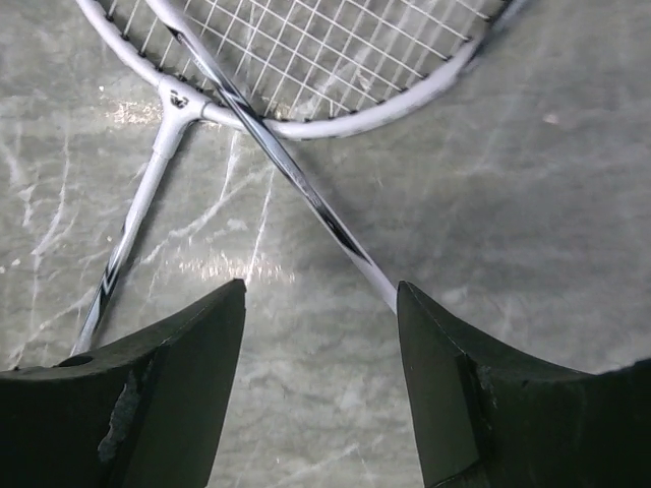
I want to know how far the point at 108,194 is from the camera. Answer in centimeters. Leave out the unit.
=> 18.8
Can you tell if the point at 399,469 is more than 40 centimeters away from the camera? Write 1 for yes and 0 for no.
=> 0
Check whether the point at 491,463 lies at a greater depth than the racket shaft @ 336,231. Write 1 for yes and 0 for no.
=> 0
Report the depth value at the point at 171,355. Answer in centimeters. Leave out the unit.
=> 8.4
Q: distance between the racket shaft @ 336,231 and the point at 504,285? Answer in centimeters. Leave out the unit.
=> 8.1
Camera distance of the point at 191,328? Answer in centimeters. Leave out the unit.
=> 9.7
